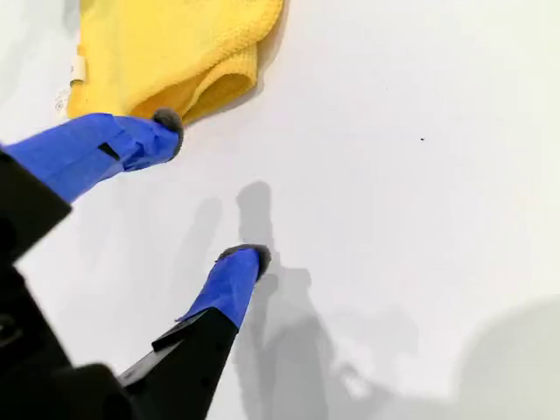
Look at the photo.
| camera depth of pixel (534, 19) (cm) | 12.6 |
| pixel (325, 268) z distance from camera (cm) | 15.8 |
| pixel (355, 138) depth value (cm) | 15.7 |
